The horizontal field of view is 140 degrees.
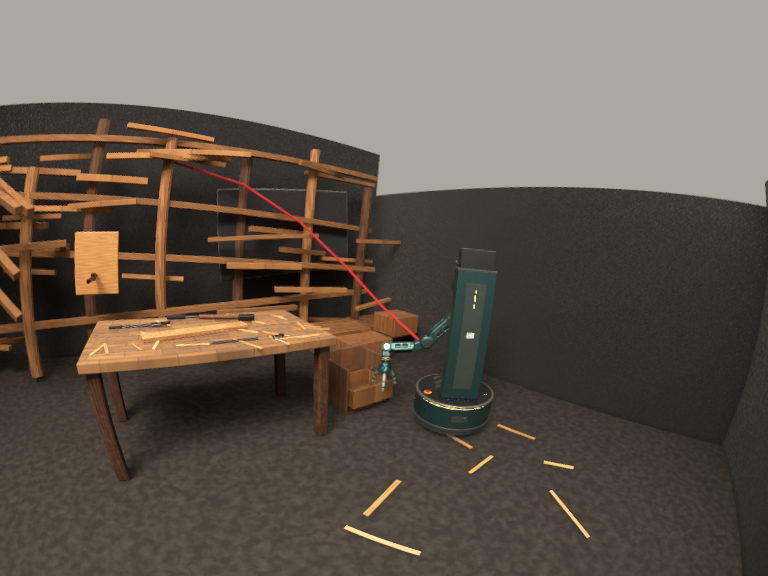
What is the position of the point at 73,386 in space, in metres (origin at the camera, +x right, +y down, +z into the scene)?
(-2.387, 0.757, 1.478)

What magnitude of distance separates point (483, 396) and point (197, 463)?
173.7cm

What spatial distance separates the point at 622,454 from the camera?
1425 millimetres

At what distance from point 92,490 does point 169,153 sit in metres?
2.27

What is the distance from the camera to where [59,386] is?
4.579 feet

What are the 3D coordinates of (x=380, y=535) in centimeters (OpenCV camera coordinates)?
(-1.4, 101.3, 100.7)

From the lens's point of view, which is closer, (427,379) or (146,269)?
(427,379)

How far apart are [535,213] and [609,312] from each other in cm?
105.3

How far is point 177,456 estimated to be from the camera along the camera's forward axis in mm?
1244

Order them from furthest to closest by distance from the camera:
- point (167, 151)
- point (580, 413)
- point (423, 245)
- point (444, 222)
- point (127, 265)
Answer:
point (423, 245) > point (444, 222) > point (127, 265) > point (580, 413) > point (167, 151)

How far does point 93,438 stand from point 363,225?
122.98 inches

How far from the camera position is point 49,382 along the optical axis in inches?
54.23

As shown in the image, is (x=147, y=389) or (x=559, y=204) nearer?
(x=147, y=389)

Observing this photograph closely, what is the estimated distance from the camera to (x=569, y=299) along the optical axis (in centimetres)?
227.1

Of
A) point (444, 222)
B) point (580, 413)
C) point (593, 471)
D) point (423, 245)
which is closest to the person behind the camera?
point (593, 471)

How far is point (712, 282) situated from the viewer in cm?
135.8

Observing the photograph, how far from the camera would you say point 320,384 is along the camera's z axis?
1.65 m

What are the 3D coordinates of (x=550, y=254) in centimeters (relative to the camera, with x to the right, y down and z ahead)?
(140.5, -28.3, 238.6)

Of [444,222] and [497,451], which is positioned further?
[444,222]

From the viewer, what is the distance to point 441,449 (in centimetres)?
166.8

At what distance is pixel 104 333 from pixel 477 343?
2073mm

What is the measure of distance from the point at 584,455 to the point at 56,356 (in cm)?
439.0

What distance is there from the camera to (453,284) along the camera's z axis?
6.313 feet
